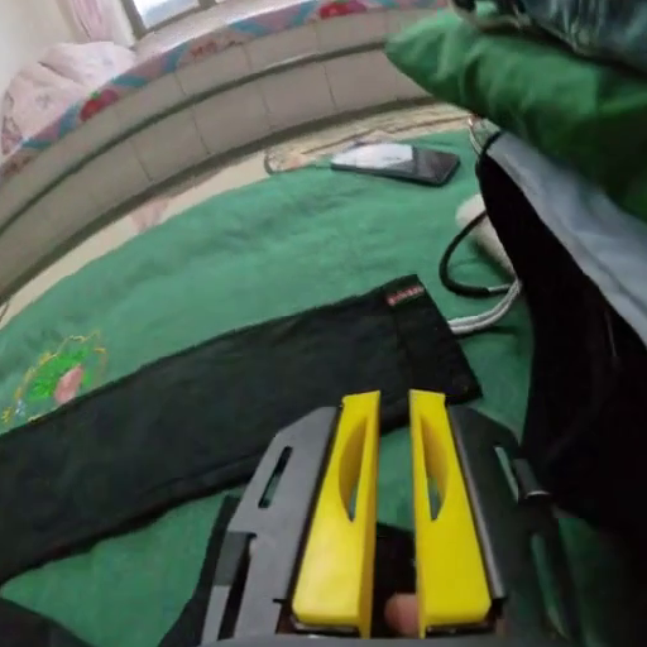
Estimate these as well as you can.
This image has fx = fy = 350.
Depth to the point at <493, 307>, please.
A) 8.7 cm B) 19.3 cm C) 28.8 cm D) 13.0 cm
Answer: C
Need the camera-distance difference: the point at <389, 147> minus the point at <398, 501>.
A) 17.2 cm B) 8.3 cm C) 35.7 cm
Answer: C
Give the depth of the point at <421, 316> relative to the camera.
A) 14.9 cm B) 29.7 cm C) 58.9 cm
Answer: B
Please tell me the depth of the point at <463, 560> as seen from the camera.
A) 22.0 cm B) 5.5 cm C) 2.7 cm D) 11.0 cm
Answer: B
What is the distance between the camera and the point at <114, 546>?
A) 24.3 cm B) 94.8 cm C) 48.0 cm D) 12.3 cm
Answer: A
